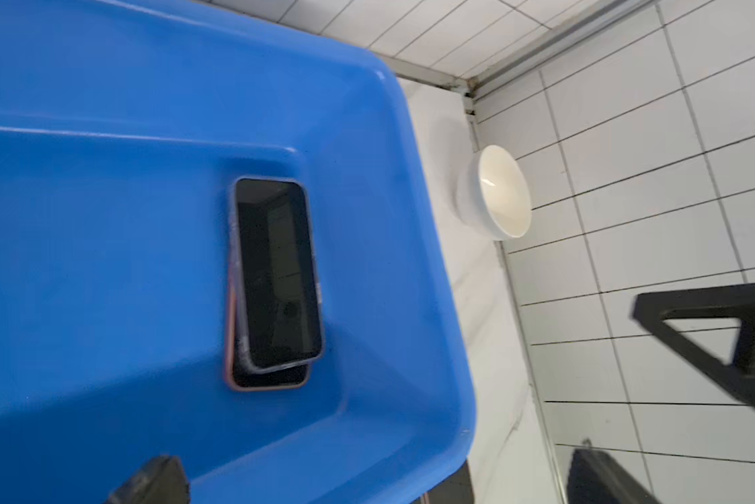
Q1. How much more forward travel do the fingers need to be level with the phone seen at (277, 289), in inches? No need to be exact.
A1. About 10 in, forward only.

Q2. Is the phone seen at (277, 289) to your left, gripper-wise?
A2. yes

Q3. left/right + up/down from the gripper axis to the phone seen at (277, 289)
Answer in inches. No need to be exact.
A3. Move 3 in to the left and 5 in down.

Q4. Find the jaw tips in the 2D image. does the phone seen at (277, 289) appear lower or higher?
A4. The phone seen at (277, 289) is higher in the 2D image.

